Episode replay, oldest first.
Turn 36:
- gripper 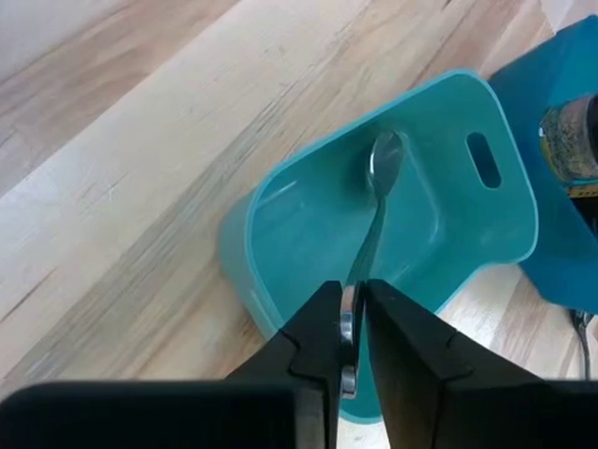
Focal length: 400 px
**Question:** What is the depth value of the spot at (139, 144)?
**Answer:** I'd estimate 6.8 in.

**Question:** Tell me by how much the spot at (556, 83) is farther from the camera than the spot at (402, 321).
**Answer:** 5.4 in more distance.

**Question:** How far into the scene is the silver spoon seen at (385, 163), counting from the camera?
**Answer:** It's roughly 8.6 in from the lens.

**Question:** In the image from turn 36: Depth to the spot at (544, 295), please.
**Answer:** 12.1 in, roughly.

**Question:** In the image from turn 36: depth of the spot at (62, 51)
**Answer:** 6.3 in from the camera.

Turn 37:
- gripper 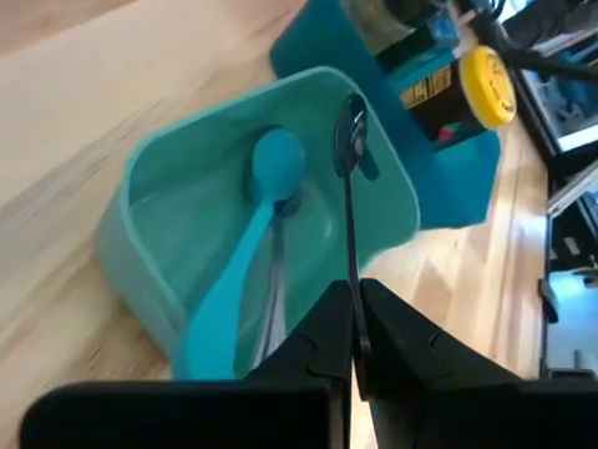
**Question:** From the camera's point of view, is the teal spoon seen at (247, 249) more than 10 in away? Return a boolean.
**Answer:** False

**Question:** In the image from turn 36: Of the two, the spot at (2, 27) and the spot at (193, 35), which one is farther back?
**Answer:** It's the spot at (193, 35).

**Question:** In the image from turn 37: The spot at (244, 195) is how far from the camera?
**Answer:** The depth is 8.9 in.

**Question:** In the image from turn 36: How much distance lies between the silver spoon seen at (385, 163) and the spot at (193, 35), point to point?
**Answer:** ~4.5 in

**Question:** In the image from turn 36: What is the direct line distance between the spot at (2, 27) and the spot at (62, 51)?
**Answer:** Best guess: 0.7 in.

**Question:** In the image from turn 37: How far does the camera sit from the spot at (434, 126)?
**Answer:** 9.7 in or so.

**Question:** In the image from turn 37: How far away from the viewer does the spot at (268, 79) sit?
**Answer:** It's about 10.5 in away.

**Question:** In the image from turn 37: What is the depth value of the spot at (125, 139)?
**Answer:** I'd say 7.5 in.

